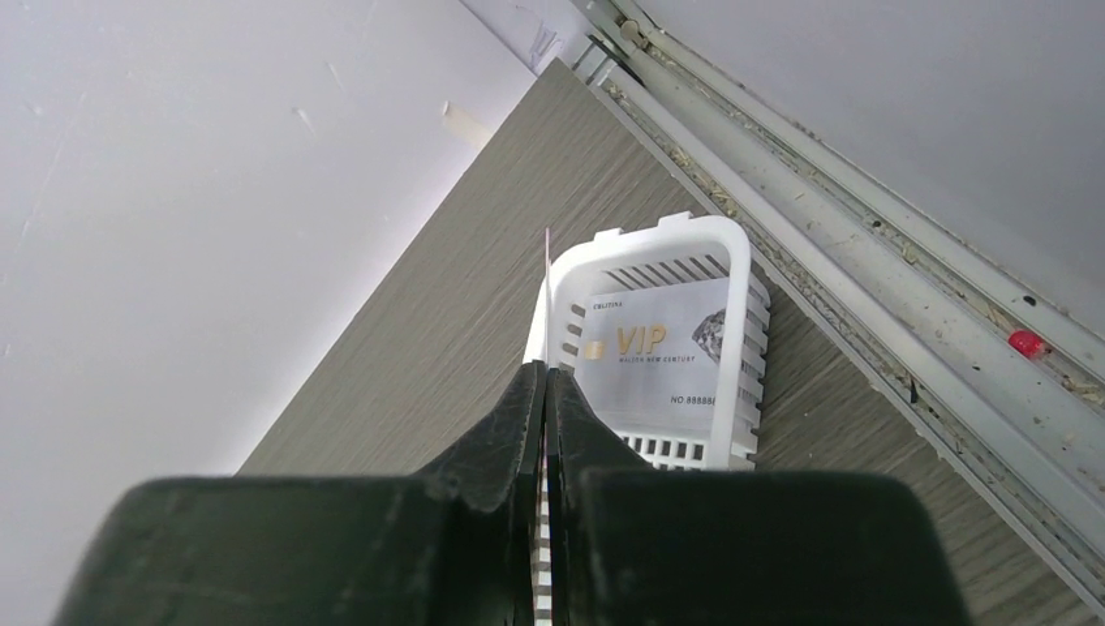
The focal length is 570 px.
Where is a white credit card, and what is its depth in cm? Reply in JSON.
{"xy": [654, 329], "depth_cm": 23.9}
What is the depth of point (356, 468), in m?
0.419
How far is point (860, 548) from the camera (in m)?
0.031
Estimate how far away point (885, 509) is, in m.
0.033
